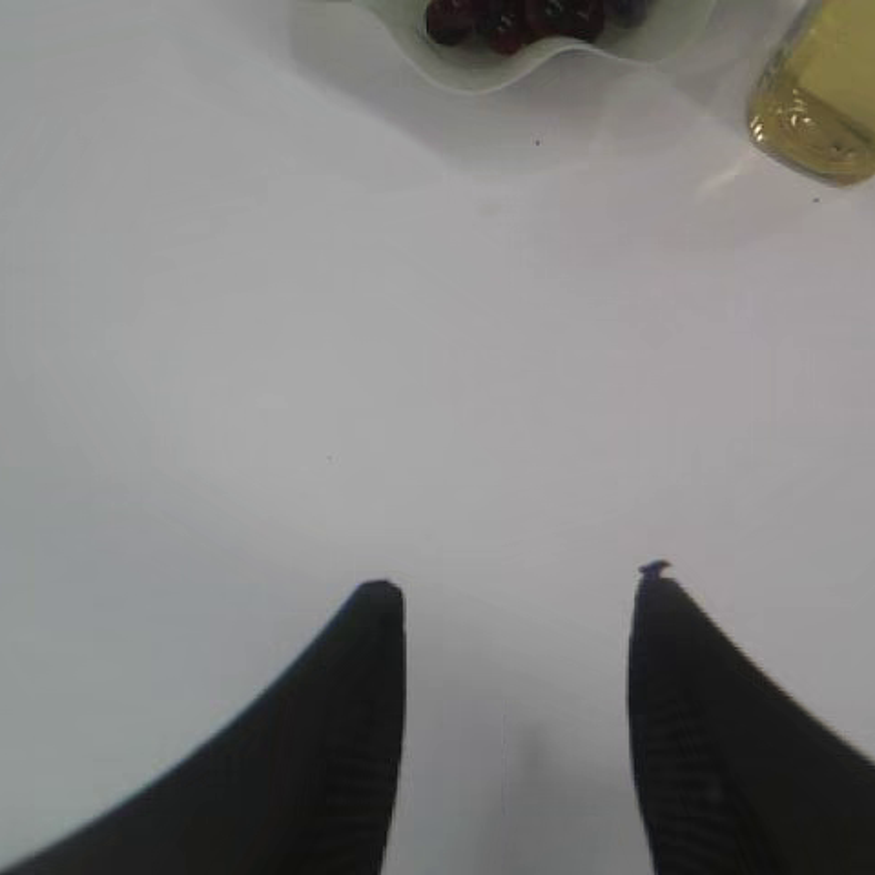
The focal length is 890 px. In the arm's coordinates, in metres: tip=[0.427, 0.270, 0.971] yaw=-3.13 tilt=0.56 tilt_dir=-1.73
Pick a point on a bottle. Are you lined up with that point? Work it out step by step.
Bottle: at (863, 72)
Where the gripper would land: (450, 598)
Offset right in the image: about 0.137 m
Offset up in the image: about 0.181 m
Image right, in the arm's axes = (cos(yaw), sin(yaw)) = (cos(-3.13), sin(-3.13)) = (-1.000, -0.012)
Image up, in the arm's axes = (-sin(yaw), cos(yaw)) = (0.012, -1.000)
Move = offset right * image right + offset up * image up = 0.137 * (-1.000, -0.012) + 0.181 * (0.012, -1.000) = (-0.135, -0.183) m
Target = tip + move = (0.427, 0.270) + (-0.135, -0.183) = (0.292, 0.087) m
Distance to move = sqrt((-0.135)^2 + (-0.183)^2) = 0.227 m
Lined up (within 0.02 m)? 0.227 >= 0.02, so no
